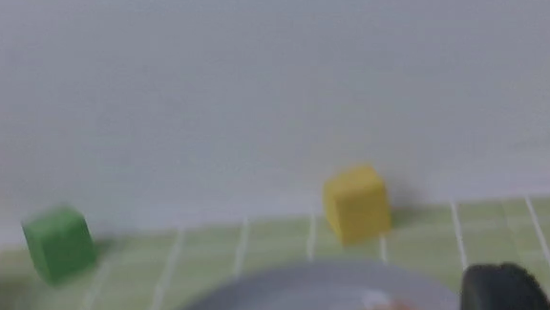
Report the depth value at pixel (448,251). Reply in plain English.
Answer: From where the picture was taken, pixel (448,251) is about 54.7 cm away.
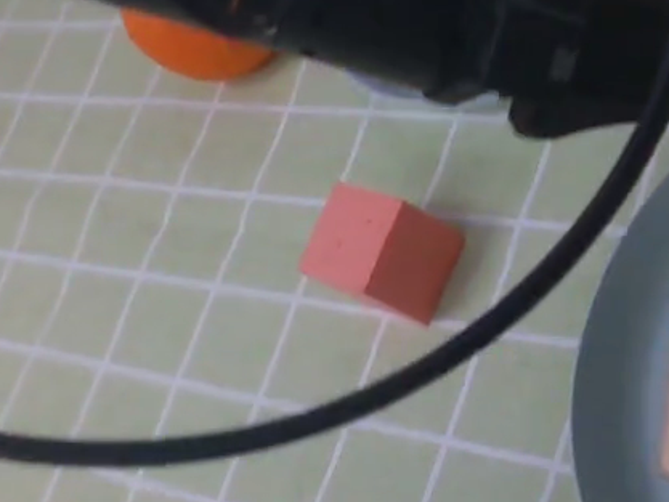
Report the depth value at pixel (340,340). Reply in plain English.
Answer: From where the picture was taken, pixel (340,340) is about 54.7 cm away.
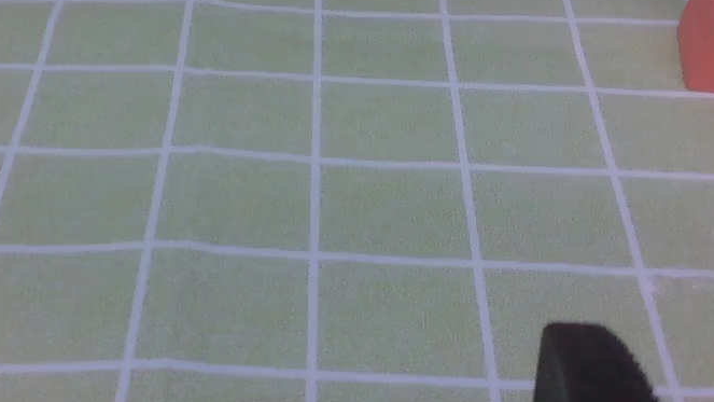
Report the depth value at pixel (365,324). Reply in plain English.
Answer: From where the picture was taken, pixel (365,324) is about 27.0 cm away.
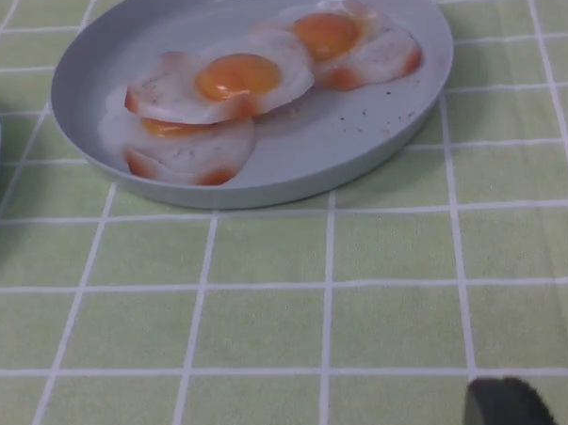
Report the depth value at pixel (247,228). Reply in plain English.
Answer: From where the picture was taken, pixel (247,228) is about 34.0 cm away.
